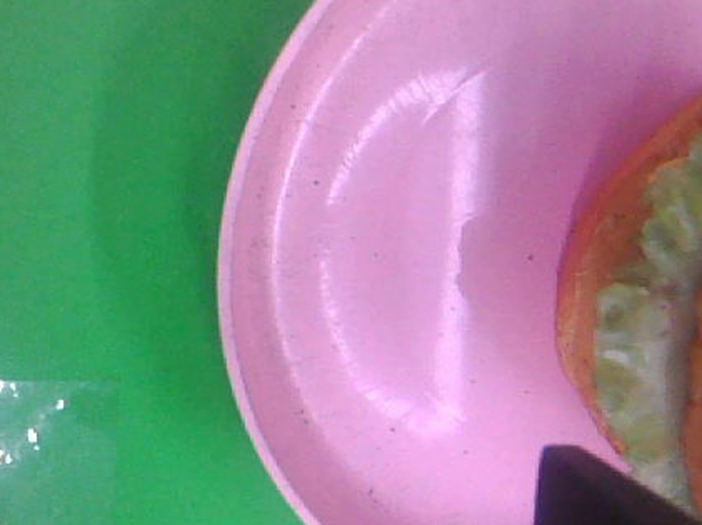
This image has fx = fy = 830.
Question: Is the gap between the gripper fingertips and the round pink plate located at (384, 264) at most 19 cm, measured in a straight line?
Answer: yes

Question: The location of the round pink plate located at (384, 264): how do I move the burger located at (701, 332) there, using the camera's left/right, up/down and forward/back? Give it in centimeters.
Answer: left by 5.5 cm; up by 1.6 cm; forward by 5.3 cm

